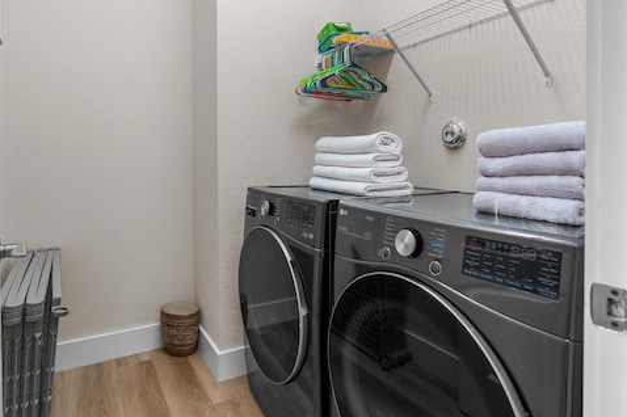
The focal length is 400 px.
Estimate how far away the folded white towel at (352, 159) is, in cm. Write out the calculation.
Endpoints: (314, 159), (403, 159)
True size ≈ 32.9 cm
Size in the image = 403 - 314 = 89 px
Distance from the camera = focal length · true size / size in the image = 400 · 32.9 / 89 = 147.9 cm
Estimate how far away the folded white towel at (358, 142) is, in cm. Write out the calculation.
Endpoints: (315, 142), (402, 142)
True size ≈ 32.3 cm
Size in the image = 402 - 315 = 87 px
Distance from the camera = focal length · true size / size in the image = 400 · 32.3 / 87 = 148.5 cm
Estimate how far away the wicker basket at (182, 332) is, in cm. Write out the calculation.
Endpoints: (180, 302), (180, 356)
True size ≈ 27.1 cm
Size in the image = 356 - 302 = 54 px
Distance from the camera = focal length · true size / size in the image = 400 · 27.1 / 54 = 200.7 cm
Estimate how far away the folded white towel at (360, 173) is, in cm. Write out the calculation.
Endpoints: (313, 173), (408, 174)
True size ≈ 35.0 cm
Size in the image = √((408 - 313)² + (174 - 173)²) = 95 px
Distance from the camera = focal length · true size / size in the image = 400 · 35.0 / 95 = 147.4 cm
